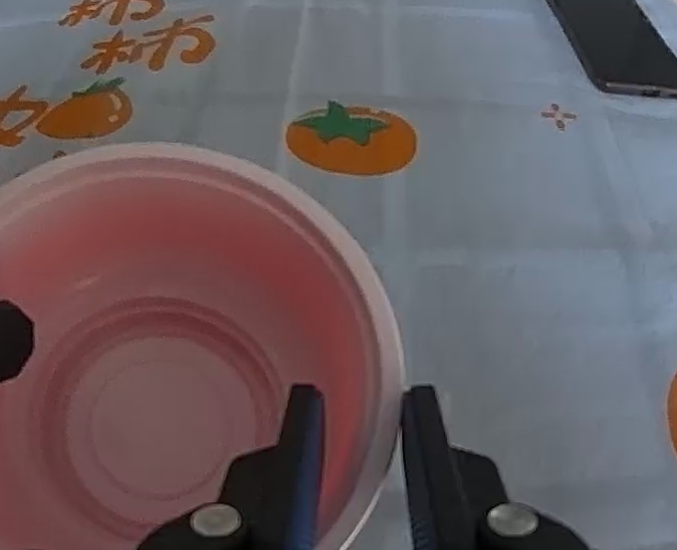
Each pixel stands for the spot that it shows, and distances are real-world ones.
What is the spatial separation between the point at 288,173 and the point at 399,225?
0.06 m

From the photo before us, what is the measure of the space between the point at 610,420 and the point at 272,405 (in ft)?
0.41

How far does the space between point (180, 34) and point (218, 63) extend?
47mm

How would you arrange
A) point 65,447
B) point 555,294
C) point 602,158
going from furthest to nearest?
point 602,158, point 555,294, point 65,447

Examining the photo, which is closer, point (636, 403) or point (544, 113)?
point (636, 403)

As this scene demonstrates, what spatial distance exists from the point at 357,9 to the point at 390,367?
1.029 ft

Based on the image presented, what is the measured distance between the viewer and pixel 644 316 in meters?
0.23

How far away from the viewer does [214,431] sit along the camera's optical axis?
6.33 inches

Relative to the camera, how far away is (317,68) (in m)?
0.33

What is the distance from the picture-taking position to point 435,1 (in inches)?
15.12

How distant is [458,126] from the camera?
0.30m

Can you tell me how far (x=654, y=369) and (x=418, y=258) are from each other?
0.352 feet

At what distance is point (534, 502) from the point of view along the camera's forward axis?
0.614 ft

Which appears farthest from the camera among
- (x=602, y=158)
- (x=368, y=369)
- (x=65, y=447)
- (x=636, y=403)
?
(x=602, y=158)

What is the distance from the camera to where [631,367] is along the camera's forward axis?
21.7 cm

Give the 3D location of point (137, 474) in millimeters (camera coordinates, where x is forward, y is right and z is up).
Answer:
(154, -55, -55)

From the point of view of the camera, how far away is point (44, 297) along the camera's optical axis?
153mm

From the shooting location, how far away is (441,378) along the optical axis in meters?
0.22

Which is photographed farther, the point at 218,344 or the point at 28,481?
the point at 218,344

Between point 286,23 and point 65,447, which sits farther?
point 286,23

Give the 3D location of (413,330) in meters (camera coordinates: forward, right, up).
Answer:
(0.228, 0.028, -0.021)

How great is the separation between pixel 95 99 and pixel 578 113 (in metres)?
0.27

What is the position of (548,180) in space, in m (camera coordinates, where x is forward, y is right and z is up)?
(0.278, 0.100, 0.045)
